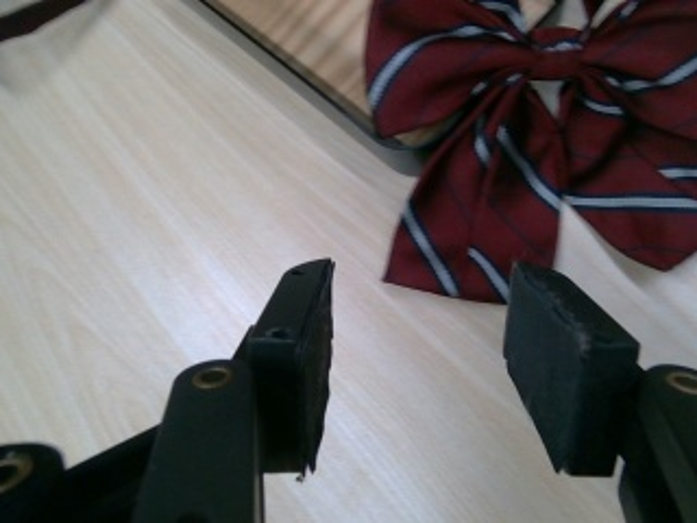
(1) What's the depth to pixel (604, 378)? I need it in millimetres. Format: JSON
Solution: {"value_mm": 68}
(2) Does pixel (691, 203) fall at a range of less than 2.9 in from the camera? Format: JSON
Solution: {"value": false}
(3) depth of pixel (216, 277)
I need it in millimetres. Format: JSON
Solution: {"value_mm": 221}
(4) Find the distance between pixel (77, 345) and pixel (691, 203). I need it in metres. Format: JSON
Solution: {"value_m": 0.272}
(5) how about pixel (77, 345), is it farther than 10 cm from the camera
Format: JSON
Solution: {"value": true}
